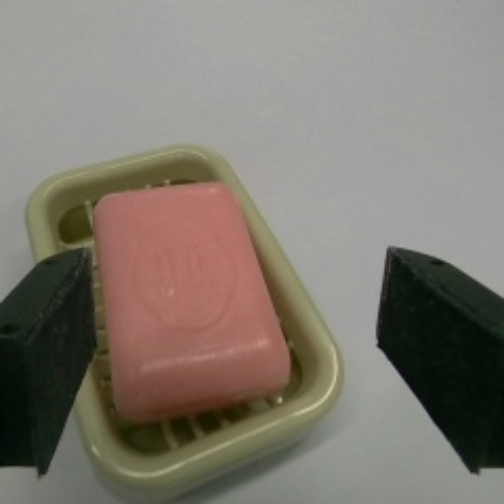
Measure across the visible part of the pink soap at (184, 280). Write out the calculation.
True size ≈ 7.8 cm
Edge pixels: (168, 186), (207, 411)
Apparent size = √((207 - 168)² + (411 - 186)²) = 228 px
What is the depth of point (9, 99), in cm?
25.1
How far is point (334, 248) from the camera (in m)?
0.205
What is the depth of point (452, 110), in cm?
26.3
